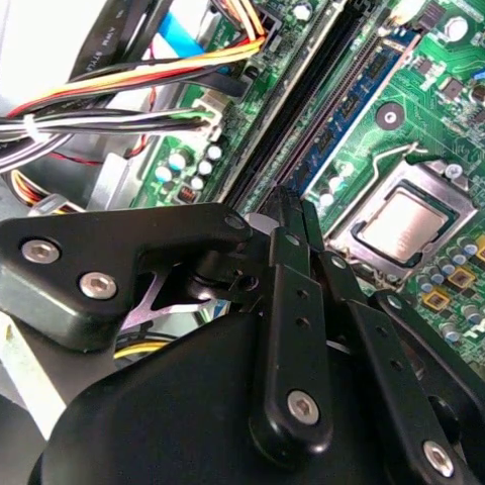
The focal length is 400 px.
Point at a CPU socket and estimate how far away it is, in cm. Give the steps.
Location: (398, 224)
Edges: (360, 261), (444, 178)
Apparent span = √((444 - 360)² + (261 - 178)²) = 118 px
Real span ≈ 5.7 cm
Depth = focal length × real span / apparent span = 400 × 5.7 / 118 = 19.3 cm
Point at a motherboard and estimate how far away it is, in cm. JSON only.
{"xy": [423, 120], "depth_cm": 17.0}
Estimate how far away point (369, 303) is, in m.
0.127
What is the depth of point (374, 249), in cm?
20.2
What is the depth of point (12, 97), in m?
0.200
